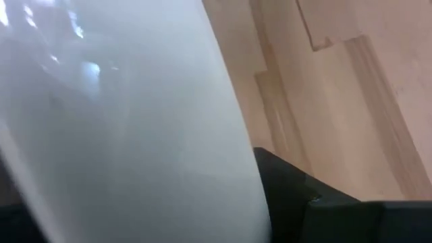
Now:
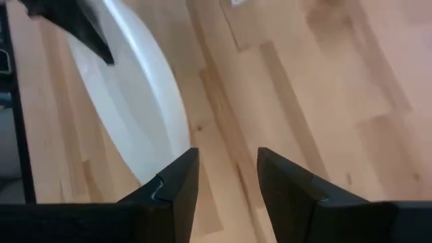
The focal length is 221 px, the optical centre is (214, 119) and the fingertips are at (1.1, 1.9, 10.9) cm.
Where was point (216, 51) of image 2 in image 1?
[282, 50]
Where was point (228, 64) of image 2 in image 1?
[297, 67]
